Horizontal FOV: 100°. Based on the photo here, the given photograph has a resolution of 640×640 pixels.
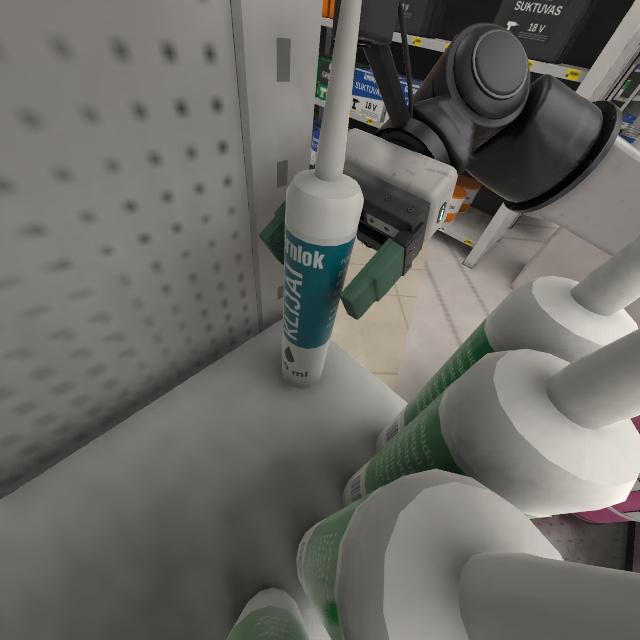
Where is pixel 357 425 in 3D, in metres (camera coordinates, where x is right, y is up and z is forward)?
(0.041, -0.115, 0.289)

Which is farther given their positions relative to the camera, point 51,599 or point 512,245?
point 512,245

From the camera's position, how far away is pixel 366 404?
30.6 cm

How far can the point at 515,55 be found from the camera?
182mm

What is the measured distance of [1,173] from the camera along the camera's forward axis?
0.129 metres

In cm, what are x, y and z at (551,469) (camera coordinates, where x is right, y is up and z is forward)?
(5.8, -3.8, 6.7)

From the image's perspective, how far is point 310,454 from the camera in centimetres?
26.5

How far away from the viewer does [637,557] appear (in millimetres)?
753

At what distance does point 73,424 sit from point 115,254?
177mm

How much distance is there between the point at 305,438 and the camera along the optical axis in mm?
274

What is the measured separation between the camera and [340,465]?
0.262 m

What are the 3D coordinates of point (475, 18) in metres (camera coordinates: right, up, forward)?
(1.101, 2.136, 1.880)

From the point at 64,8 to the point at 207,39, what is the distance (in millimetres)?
66

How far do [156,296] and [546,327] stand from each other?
263 millimetres

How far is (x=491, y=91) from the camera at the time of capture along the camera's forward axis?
7.19 inches

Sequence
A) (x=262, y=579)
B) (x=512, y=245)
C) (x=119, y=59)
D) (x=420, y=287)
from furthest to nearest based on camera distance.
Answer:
(x=512, y=245) → (x=420, y=287) → (x=262, y=579) → (x=119, y=59)

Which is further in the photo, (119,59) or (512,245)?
(512,245)

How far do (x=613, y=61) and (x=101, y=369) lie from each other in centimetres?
218.3

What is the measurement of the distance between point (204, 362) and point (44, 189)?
229mm

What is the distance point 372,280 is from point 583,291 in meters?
0.098

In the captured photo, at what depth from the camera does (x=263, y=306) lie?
34.7 cm

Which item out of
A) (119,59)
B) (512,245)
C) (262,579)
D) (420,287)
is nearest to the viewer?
(119,59)

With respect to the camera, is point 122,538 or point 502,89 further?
point 122,538
